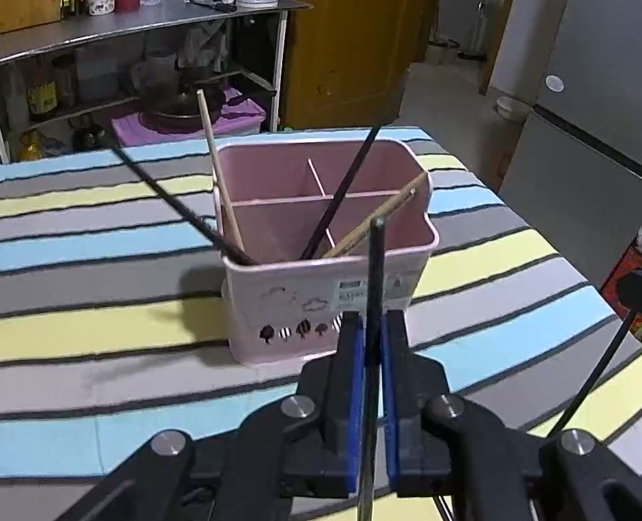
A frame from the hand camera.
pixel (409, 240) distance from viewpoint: 12.2 in
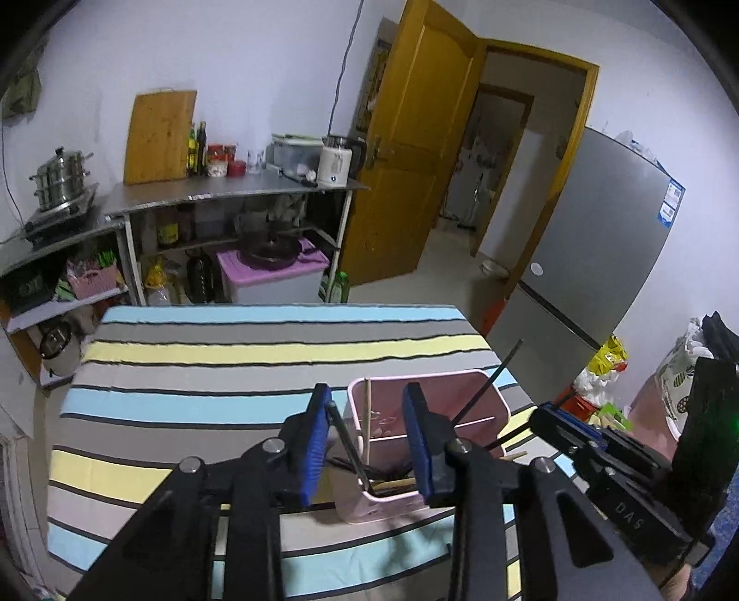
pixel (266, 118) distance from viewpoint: 44.7 in
